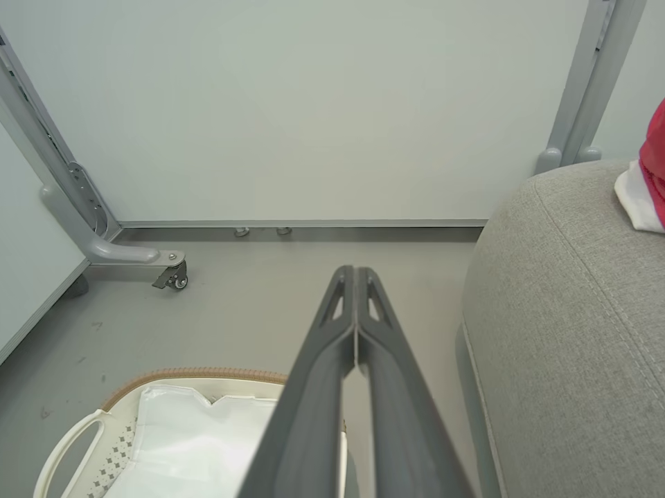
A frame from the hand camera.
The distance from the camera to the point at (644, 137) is 56.0 cm.
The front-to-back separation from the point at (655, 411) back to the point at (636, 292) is 4.3 cm.
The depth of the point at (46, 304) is 64.1 cm.
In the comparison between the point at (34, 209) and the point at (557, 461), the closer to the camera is the point at (557, 461).
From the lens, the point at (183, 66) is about 58.4 cm away.
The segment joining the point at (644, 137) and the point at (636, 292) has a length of 52.8 cm.
